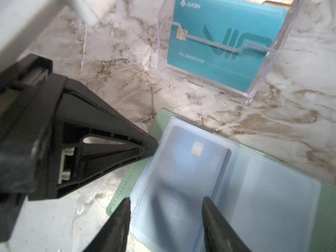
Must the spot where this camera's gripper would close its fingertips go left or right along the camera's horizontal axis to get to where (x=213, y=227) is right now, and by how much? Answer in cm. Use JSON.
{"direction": "right", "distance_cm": 2.5}

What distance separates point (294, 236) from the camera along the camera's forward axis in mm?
101

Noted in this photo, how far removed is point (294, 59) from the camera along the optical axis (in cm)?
14.1

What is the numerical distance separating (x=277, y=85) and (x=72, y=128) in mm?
172

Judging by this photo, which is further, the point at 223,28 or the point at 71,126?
the point at 223,28

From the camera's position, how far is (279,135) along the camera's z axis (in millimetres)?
125

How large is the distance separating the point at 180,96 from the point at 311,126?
4.63 inches

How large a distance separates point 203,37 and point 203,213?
0.133 meters

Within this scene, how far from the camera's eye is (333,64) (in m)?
0.133

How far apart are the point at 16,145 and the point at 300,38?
0.230 m

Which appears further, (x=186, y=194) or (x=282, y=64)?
(x=282, y=64)

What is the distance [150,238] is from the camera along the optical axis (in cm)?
11.3

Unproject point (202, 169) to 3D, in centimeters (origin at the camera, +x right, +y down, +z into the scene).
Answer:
(2.9, 3.5, 12.0)

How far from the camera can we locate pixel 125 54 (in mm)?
180

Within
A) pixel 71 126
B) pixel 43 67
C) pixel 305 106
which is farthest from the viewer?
pixel 305 106

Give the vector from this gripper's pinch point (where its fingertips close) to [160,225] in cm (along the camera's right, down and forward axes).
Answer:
(-0.4, 2.5, 1.9)

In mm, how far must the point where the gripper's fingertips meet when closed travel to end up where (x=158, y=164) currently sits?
38

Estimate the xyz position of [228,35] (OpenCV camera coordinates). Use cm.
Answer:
(5.0, -7.1, 11.7)

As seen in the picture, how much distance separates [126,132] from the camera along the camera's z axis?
0.098 m

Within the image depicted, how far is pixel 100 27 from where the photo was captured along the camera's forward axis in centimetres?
20.1

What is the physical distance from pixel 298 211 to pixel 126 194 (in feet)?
0.439

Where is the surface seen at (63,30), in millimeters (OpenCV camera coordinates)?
(-161, -139, 214)

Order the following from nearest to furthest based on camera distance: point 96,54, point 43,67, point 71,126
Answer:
point 71,126, point 43,67, point 96,54

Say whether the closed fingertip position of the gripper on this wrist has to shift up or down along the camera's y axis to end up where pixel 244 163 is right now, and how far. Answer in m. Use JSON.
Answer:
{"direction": "up", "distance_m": 0.021}

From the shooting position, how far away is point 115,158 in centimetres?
11.5

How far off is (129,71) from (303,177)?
190mm
